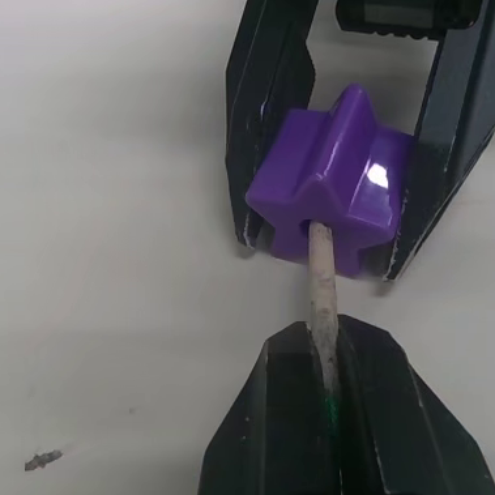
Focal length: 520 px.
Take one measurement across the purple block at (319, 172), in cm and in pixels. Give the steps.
Physical size ≈ 3.3 cm
Edge pixels: (273, 147), (399, 215)
Apparent size = √((399 - 273)² + (215 - 147)²) = 143 px
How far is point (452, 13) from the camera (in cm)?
11.0
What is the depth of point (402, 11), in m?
0.12
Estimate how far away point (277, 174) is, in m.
0.12
